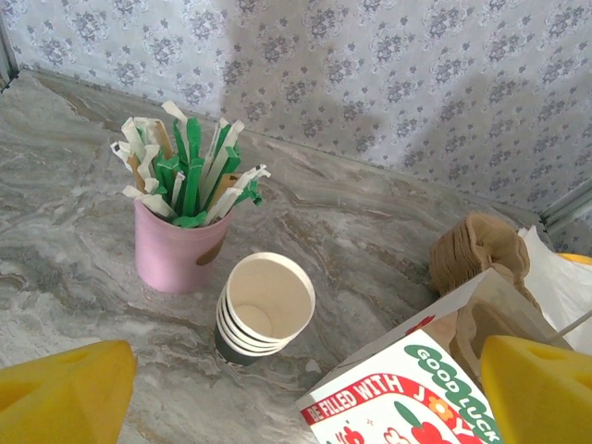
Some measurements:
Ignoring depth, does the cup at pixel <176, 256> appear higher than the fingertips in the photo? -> Yes.
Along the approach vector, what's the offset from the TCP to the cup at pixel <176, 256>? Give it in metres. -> Approximately 0.275 m.
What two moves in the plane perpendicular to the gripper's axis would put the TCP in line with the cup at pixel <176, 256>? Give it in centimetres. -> Shift 14.2 cm left and 13.5 cm down.
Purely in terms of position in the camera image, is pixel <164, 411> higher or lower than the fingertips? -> In the camera image, pixel <164, 411> appears lower than the fingertips.
